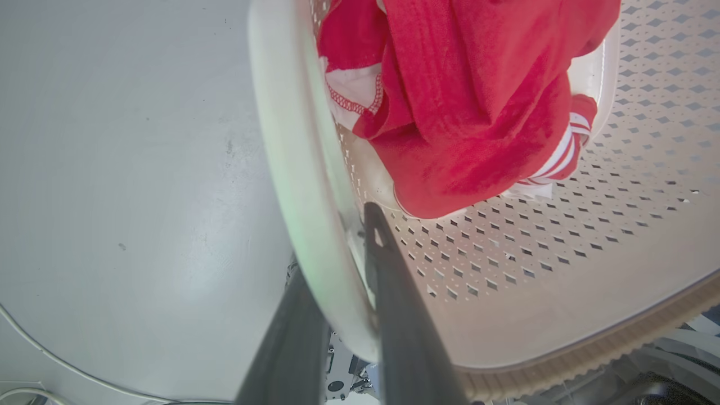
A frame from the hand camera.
Depth of the point at x=229, y=151 from the viewer in cm? Just the number. -> 43.5
Depth of the point at x=152, y=108 from the viewer in cm? Just the number. -> 40.1
What's the depth of the point at x=61, y=315 in this frame in cm? Just the number. -> 46.9
What's the depth to the point at x=185, y=51 in cm? Just the number. -> 38.7
Estimate the distance that separates the point at x=185, y=51 and the point at x=92, y=41. (Unit: cm) Just the number. -> 12.7
Estimate, in the real 3D scene, the distance from the point at x=152, y=108 to the point at x=78, y=116. (Unit: cm) Just the number. -> 11.3
